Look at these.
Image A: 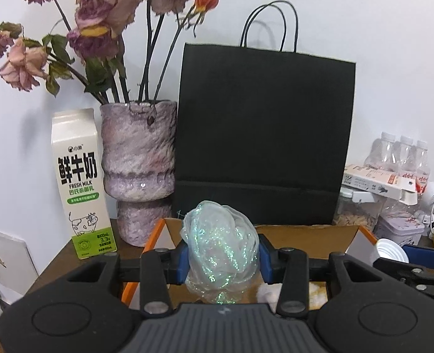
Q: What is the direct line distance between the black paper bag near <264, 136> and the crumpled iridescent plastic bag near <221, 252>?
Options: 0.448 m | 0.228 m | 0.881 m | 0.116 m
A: 0.228 m
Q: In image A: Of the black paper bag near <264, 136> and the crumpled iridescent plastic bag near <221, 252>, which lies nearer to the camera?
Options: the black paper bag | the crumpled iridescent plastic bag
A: the crumpled iridescent plastic bag
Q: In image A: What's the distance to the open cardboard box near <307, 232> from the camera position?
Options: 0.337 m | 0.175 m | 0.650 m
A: 0.337 m
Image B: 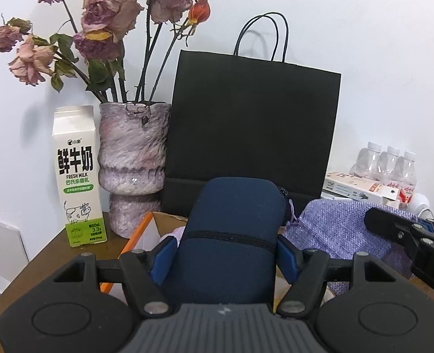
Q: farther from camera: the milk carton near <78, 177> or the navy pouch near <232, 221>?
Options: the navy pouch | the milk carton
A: the milk carton
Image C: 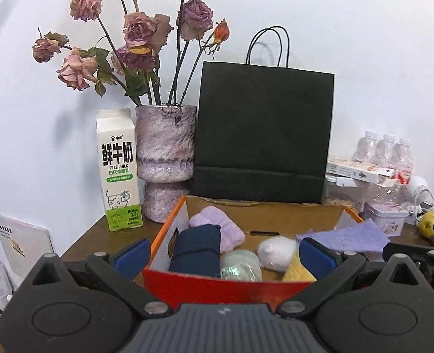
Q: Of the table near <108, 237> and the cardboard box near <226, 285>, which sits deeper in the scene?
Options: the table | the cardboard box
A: the table
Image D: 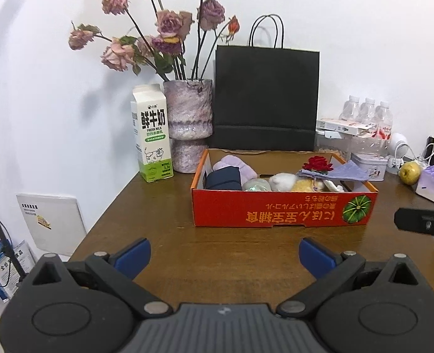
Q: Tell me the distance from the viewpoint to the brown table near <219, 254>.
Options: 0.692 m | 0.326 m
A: 0.326 m
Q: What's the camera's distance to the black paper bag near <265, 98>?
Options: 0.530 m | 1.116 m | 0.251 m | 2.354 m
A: 0.530 m
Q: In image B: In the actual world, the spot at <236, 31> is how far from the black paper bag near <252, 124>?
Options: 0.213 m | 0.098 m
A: 0.213 m
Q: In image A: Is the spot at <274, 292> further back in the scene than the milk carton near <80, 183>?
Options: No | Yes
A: No
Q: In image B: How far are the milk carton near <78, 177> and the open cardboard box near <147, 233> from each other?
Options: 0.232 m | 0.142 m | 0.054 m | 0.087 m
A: 0.142 m
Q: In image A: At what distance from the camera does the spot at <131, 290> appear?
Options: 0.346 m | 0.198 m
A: 0.198 m
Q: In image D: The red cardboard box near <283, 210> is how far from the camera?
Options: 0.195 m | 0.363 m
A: 0.363 m
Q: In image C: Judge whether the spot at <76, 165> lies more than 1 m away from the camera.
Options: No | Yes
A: No
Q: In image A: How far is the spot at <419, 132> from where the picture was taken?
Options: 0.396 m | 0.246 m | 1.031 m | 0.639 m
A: 0.396 m
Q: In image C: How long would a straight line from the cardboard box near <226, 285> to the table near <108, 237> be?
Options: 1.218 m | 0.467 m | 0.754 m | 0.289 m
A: 0.289 m
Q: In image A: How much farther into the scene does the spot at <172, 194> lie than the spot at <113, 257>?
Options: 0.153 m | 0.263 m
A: 0.263 m
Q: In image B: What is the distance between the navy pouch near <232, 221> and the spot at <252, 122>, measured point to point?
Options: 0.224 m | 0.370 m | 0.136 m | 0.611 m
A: 0.224 m
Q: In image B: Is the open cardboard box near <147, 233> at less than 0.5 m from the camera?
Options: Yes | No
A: Yes
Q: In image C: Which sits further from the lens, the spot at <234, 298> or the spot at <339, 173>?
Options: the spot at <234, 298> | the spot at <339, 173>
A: the spot at <339, 173>
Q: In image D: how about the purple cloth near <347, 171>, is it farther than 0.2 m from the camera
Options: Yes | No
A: Yes
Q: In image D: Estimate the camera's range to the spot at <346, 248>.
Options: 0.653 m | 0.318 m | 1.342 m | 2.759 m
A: 0.318 m
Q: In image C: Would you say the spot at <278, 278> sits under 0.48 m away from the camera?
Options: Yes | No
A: Yes
